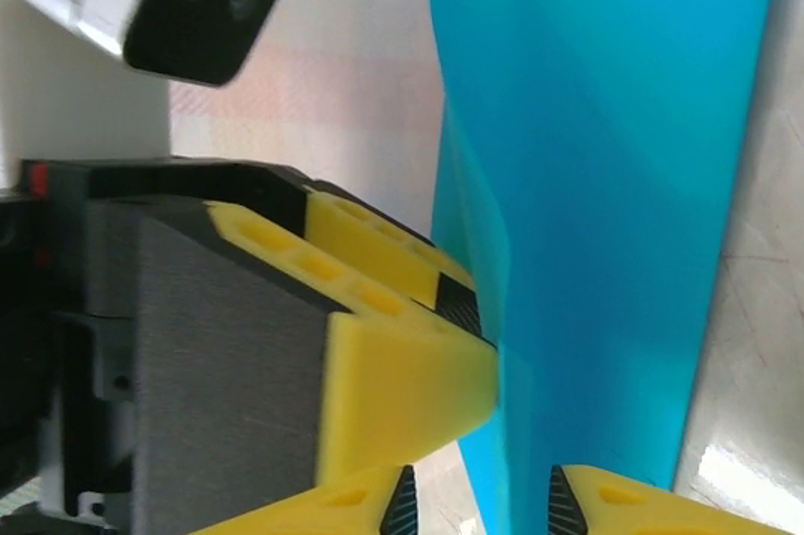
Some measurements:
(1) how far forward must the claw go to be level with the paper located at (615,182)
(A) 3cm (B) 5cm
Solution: (B) 5cm
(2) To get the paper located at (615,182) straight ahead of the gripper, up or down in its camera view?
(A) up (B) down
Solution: (A) up
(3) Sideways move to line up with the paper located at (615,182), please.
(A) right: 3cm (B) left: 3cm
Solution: (A) right: 3cm
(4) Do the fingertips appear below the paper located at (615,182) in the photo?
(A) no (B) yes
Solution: (B) yes
